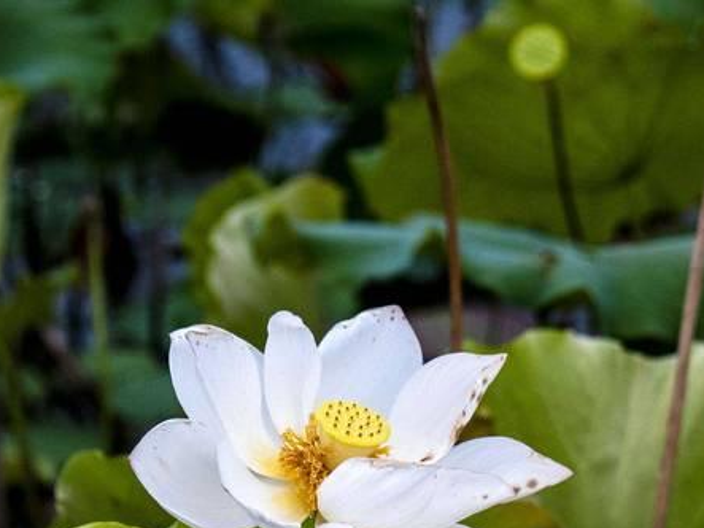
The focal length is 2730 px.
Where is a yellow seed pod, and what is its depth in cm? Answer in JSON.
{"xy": [353, 423], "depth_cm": 117.3}
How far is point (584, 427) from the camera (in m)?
1.699
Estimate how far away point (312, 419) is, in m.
1.176
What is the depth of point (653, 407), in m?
1.714
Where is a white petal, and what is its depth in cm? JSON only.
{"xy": [406, 496], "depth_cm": 109.8}
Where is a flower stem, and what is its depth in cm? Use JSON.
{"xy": [682, 360], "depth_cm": 144.3}
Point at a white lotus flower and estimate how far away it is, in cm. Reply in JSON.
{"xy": [344, 454], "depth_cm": 116.1}
